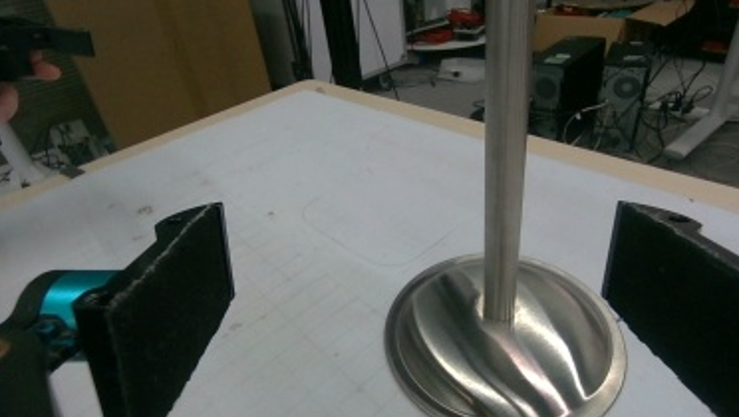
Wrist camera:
pixel (x=78, y=203) observed depth	52.4 cm.
pixel (x=312, y=271) observed depth	35.4 cm.
pixel (x=388, y=4) observed depth	265.3 cm.
pixel (x=734, y=334) observed depth	6.3 cm.
pixel (x=189, y=108) observed depth	201.1 cm.
pixel (x=622, y=294) observed depth	9.1 cm.
